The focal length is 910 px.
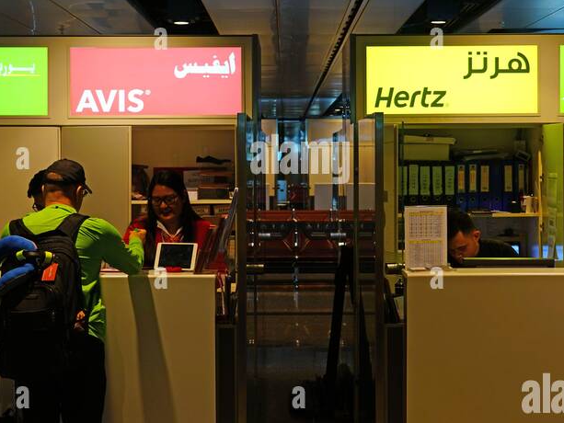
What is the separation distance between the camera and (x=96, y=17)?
35.4 ft

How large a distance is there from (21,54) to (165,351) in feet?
9.67

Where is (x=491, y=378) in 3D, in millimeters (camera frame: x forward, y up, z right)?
(4060, -750, 943)

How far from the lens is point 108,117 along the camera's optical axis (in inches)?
243

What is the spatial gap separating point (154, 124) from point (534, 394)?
3.23 metres

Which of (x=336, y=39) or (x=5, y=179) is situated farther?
(x=336, y=39)

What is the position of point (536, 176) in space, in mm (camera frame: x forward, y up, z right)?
(6334, 250, 1793)

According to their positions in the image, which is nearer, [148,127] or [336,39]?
[148,127]

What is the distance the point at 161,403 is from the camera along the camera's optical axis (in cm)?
411

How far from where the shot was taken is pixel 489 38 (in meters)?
6.04

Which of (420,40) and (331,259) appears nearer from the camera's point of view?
(420,40)

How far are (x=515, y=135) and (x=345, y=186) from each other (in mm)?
6647

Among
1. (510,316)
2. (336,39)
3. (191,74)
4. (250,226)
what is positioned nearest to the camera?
(510,316)

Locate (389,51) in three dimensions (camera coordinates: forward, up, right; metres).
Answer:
(6.08, 1.08, 0.73)

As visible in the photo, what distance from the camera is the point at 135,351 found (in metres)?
4.09

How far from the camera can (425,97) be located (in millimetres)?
6069

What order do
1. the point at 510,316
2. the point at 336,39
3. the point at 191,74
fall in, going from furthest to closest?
the point at 336,39, the point at 191,74, the point at 510,316

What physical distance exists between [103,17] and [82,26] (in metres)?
0.80

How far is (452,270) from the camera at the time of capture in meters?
4.12

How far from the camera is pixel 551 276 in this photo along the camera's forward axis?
4.02 m

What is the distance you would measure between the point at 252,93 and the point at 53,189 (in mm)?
2559

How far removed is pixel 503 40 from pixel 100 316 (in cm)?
351

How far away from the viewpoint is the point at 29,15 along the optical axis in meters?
10.4
